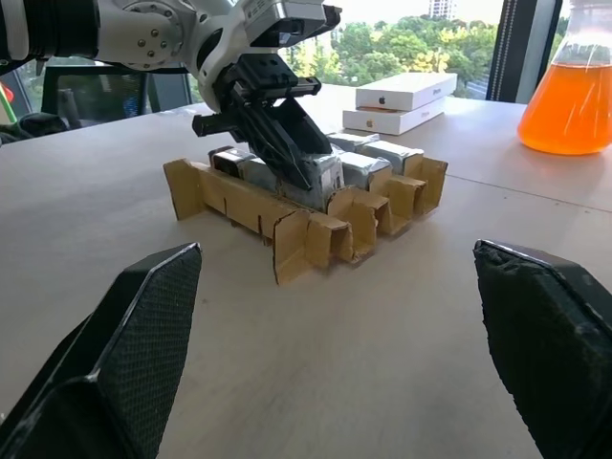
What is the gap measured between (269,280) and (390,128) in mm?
326

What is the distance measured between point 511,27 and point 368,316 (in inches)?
35.95

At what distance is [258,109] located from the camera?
250 millimetres

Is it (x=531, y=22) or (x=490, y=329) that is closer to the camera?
(x=490, y=329)

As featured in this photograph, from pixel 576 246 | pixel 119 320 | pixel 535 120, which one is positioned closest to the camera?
pixel 119 320

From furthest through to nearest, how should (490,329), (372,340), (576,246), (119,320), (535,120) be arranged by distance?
1. (535,120)
2. (576,246)
3. (372,340)
4. (490,329)
5. (119,320)

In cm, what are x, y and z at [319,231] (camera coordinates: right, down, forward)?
(1.2, 0.2, 22.9)

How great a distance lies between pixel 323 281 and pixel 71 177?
13.24 inches

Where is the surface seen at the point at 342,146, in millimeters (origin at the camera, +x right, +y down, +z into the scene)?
(37, -72, 333)

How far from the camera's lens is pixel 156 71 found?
310 millimetres

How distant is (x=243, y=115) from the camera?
0.255m

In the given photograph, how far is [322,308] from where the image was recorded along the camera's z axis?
0.698 ft

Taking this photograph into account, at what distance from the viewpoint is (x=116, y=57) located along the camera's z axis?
0.274m

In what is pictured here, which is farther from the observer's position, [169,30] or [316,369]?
[169,30]

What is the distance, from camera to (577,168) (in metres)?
0.365

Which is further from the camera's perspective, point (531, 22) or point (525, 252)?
point (531, 22)

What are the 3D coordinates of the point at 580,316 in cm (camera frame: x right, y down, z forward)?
(4.7, 1.5, 6.2)

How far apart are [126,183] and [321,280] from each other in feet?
0.869

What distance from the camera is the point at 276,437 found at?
0.147 m

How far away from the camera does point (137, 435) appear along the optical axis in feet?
0.205

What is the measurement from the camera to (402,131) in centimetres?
48.9

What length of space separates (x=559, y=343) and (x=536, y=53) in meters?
1.035

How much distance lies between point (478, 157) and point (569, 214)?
0.139m
